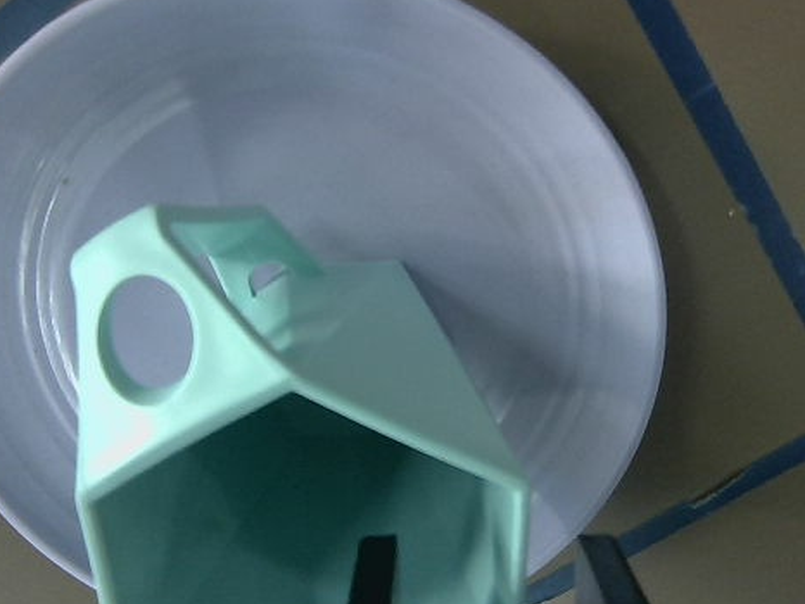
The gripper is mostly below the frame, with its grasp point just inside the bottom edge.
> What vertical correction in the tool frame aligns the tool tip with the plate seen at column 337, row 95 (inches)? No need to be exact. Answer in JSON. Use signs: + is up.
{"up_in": 4}
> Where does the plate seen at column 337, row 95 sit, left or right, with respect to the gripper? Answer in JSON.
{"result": "left"}
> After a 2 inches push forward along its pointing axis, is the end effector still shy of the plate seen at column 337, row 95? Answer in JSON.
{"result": true}
